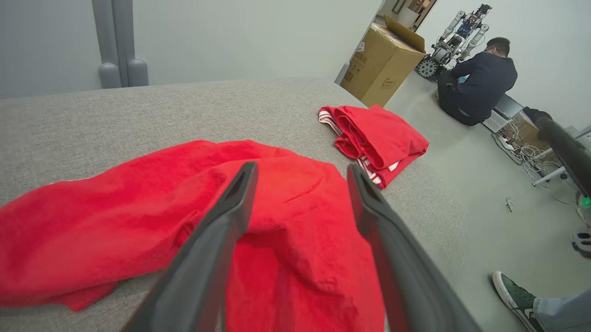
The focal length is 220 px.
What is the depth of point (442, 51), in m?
2.08
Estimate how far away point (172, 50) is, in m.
0.53
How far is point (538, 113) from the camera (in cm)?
186.9
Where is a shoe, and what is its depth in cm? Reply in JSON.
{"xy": [512, 295], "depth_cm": 66.9}
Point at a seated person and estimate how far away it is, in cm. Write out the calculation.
Location: (480, 87)
Edges: (465, 60), (496, 105)
Apparent span = √((496 - 465)² + (105 - 60)²) = 55 px
Actual span ≈ 40.4 cm
Depth = focal length × actual span / apparent span = 220 × 40.4 / 55 = 161.6 cm
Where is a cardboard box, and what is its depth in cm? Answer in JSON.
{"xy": [383, 64], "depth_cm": 95.1}
